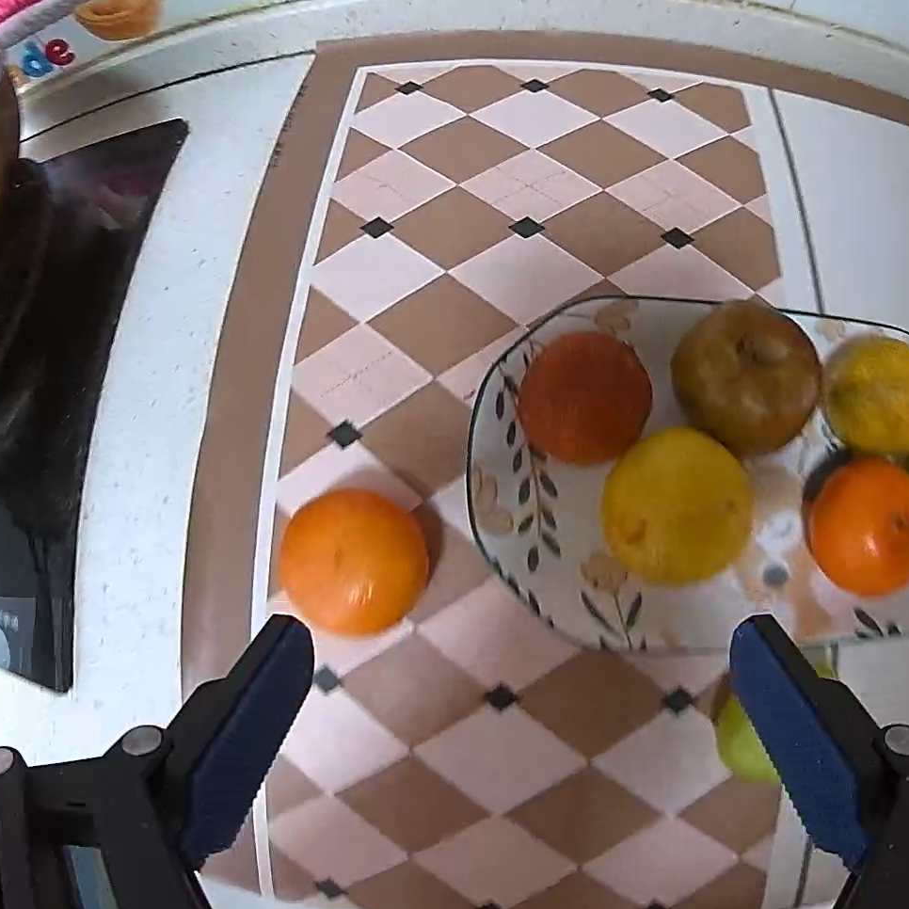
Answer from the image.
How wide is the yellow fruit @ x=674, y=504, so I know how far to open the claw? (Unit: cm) roughly 5.8 cm
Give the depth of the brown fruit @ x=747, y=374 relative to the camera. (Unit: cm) roughly 21.3 cm
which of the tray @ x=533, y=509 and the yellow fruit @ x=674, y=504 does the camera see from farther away the tray
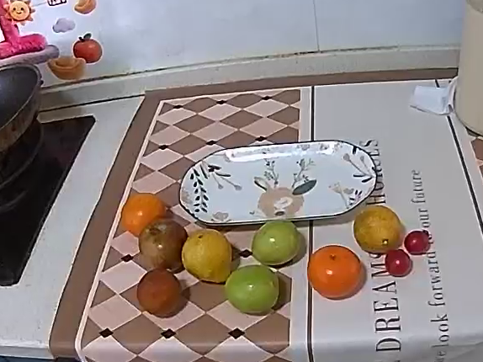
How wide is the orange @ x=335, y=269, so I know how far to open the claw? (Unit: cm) roughly 6.6 cm
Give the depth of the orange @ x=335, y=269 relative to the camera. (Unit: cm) roughly 59.4 cm
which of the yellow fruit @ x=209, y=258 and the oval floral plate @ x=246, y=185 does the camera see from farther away the oval floral plate
